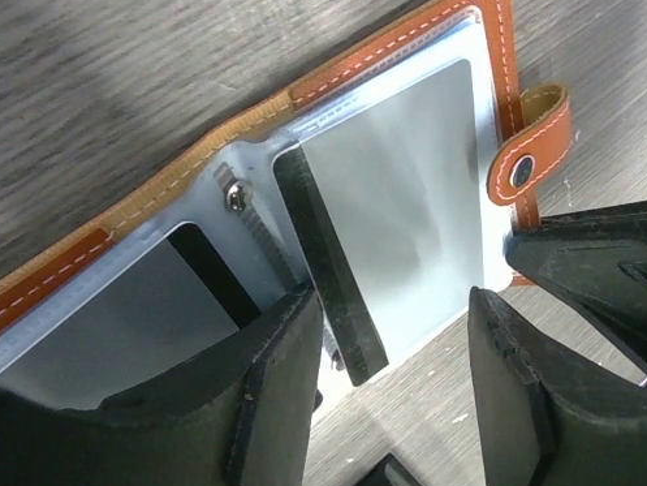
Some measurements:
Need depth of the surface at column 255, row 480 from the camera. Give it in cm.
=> 9 cm
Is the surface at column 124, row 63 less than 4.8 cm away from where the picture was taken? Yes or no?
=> No
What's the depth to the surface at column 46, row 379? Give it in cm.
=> 12 cm
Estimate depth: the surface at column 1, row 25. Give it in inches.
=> 4 in
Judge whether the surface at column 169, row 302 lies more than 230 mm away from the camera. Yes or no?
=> No
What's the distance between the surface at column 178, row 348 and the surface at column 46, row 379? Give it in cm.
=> 3 cm
